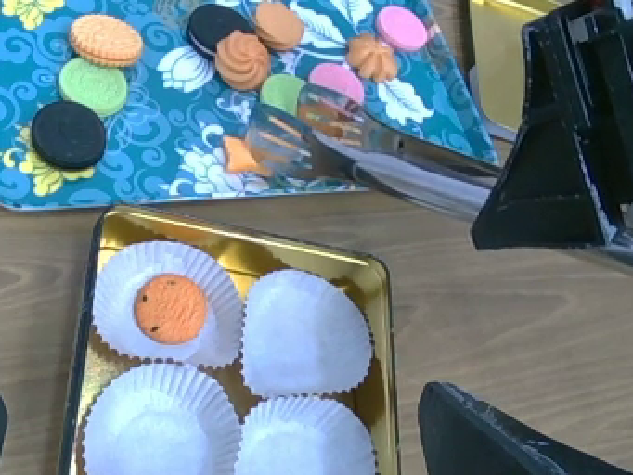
Q: If the cookies were slid right in the camera's view with the gripper held still, would the two get closer?
A: yes
Q: Bucketing x into two bins where bin 0 is the left half, which does the cookies fall in, column 0 or column 1?
A: column 0
Q: Suppose the picture is rotated 360 degrees. Which side of the gripper would the dark brown cookie at (65, 138) then be on, right or left?
A: left
Q: If this image were displayed normally, would the dark brown cookie at (65, 138) show up on the left or right half?
A: left
